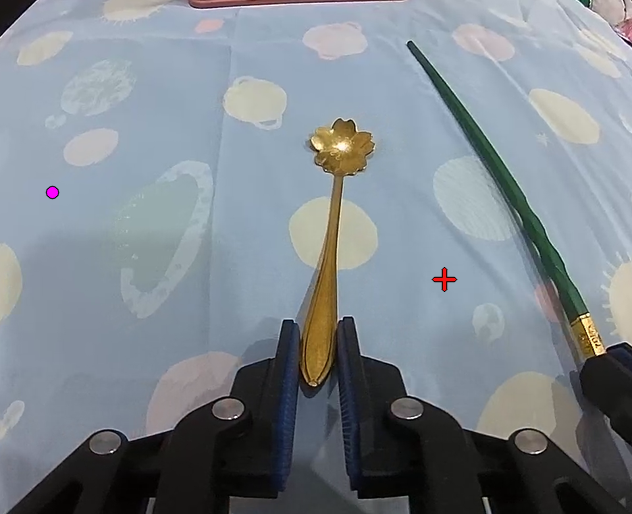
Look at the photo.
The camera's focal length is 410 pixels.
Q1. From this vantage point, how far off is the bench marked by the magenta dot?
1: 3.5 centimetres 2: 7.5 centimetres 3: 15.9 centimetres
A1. 3

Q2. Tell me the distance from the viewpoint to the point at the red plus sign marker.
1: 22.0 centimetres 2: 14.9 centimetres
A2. 2

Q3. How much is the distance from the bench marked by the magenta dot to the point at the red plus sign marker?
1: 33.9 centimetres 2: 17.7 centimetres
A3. 2

